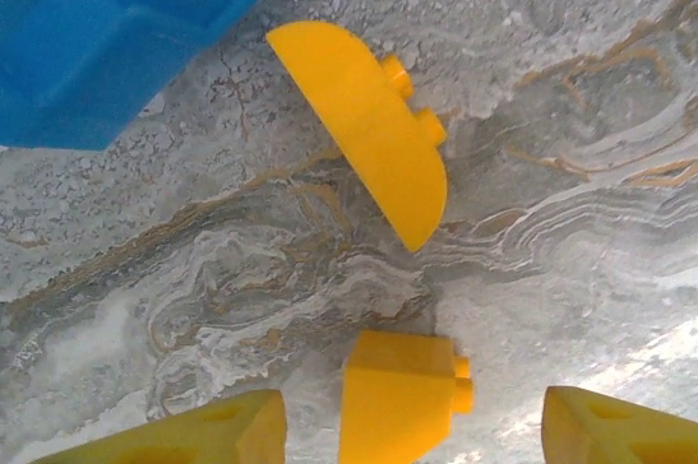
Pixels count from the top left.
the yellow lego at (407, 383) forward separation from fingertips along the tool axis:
2.8 centimeters
